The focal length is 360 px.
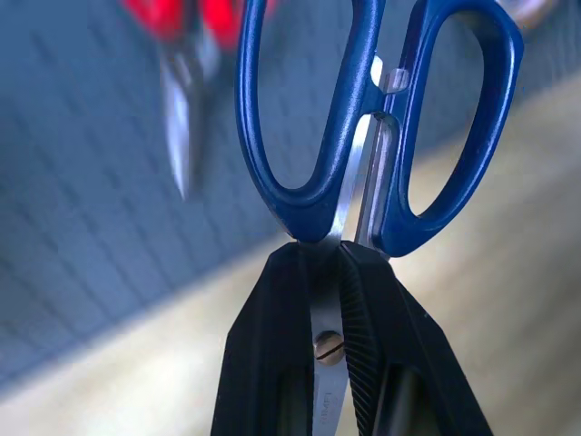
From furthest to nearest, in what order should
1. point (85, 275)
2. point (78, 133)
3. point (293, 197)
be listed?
point (85, 275), point (78, 133), point (293, 197)

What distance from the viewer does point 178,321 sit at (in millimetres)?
287

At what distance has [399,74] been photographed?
9.2 cm

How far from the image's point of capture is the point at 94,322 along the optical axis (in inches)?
11.37

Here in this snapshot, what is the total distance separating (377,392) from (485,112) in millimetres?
86

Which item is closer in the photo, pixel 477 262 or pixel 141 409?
pixel 141 409

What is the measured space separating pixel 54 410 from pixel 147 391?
65mm

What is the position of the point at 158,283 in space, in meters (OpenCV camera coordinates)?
(-0.112, 0.054, 0.305)

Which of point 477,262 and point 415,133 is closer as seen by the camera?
point 415,133

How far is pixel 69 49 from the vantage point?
0.184 meters

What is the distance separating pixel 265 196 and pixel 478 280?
0.261 metres

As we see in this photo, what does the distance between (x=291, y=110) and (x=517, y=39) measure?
0.671 feet

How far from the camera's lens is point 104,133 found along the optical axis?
21.8 cm

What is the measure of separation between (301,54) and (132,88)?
124 mm

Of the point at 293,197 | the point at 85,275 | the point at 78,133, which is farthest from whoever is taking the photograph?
the point at 85,275

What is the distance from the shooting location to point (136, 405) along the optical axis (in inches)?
9.78

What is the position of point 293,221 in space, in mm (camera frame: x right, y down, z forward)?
(1, 0, 90)

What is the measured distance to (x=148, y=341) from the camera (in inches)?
10.94

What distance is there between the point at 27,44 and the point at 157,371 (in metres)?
0.220

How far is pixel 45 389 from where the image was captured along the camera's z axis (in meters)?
0.258

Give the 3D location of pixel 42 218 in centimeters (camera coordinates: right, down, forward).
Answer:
(-15.9, -0.1, 22.7)

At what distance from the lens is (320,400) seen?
100mm

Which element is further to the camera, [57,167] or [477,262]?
[477,262]
